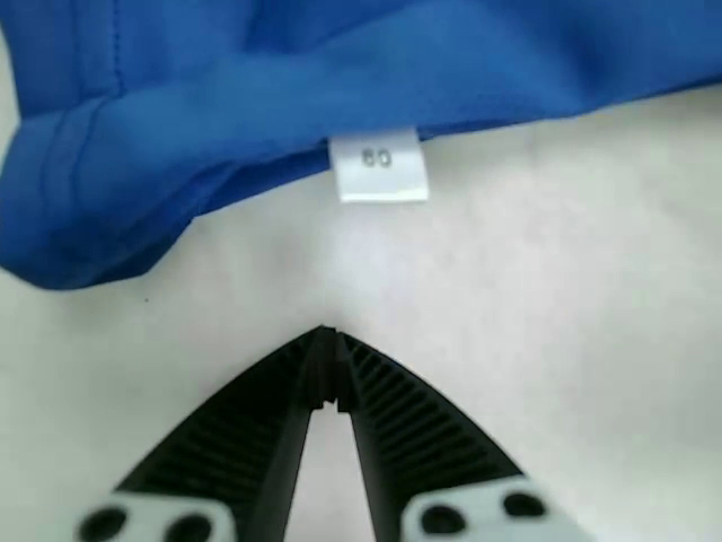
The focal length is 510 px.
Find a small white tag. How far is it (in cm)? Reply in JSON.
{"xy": [377, 166], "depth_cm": 9.6}
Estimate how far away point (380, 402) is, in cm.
10.2
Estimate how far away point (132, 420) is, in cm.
13.8
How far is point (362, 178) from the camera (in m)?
0.096
